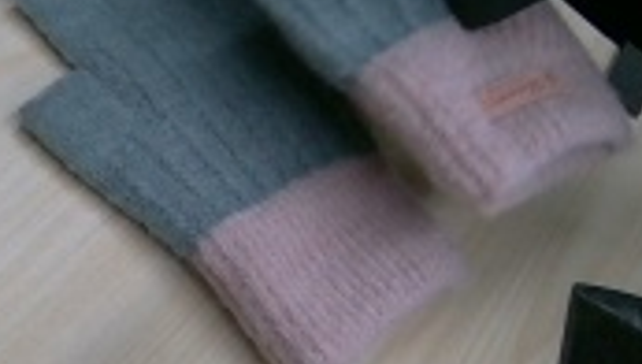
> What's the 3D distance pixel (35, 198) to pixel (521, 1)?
around 14.5cm
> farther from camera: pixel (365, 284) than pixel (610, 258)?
no
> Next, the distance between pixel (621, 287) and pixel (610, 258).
around 1.2cm
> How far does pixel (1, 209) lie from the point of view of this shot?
around 20.9cm
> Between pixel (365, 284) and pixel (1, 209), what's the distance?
around 10.3cm
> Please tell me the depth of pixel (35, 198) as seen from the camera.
around 21.6cm
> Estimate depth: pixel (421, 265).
around 24.5cm
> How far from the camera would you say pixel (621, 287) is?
around 31.4cm
